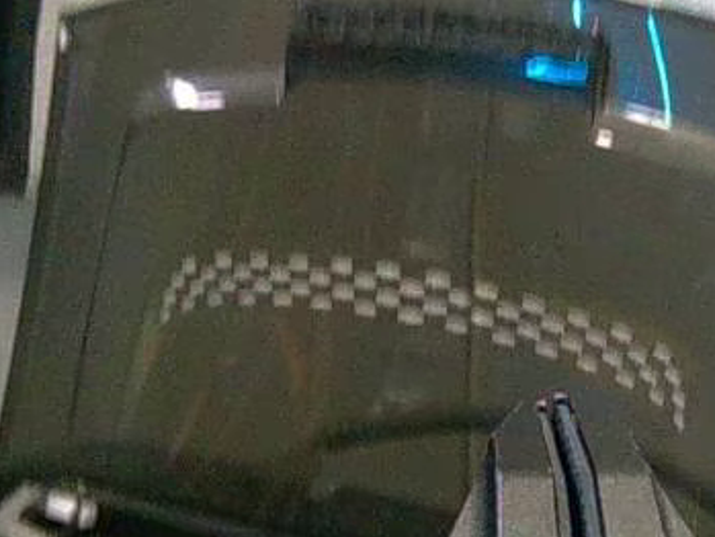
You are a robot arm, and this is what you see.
The estimated depth of pixel (623, 150) from the camera is 345 millimetres.
Judging by eye, the open dark lid near (472, 326) is 377 millimetres from the camera.
Pixel (480, 230) appears at a camera distance of 376 millimetres.
Pixel (408, 130) sits 387 millimetres from the camera.
Of pixel (406, 232) and pixel (85, 460), the one sitting further away is pixel (85, 460).
Between the open dark lid near (472, 326) and pixel (406, 232), the distance is 54 millimetres.
Seen from the camera, pixel (328, 431) lies at a depth of 406 millimetres.
The distance between the lens and pixel (498, 31) is 361 millimetres.
